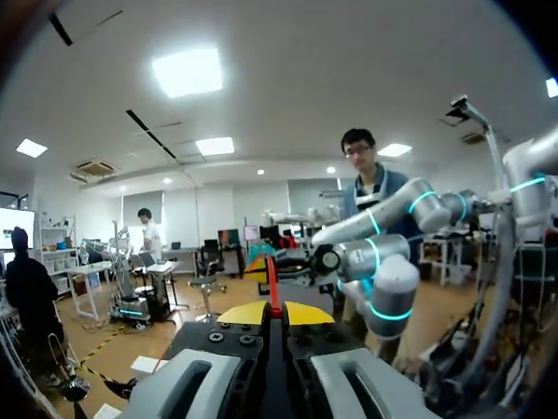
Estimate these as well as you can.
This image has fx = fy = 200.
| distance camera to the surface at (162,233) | 190 inches |
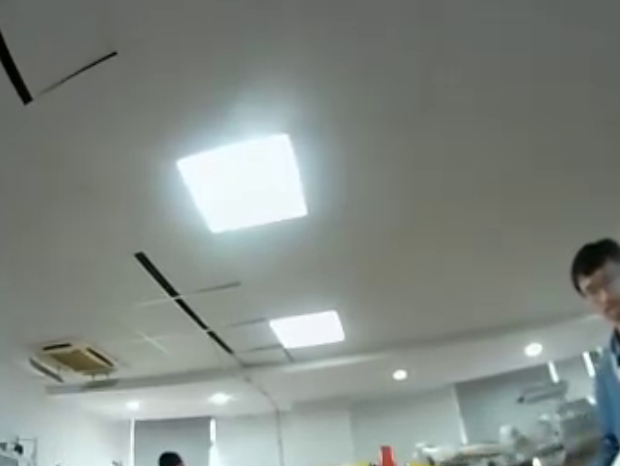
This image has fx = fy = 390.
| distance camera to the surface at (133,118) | 64 inches |
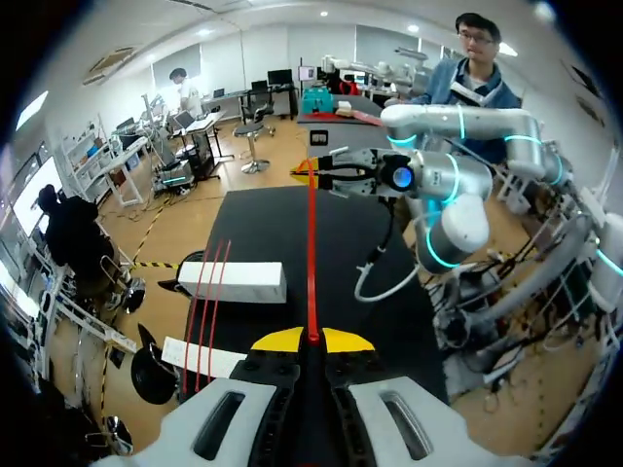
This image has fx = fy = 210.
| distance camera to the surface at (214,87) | 140 inches |
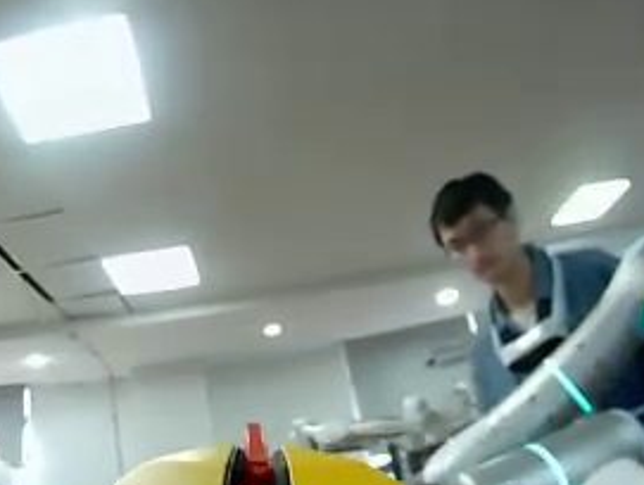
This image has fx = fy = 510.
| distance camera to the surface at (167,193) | 102 inches |
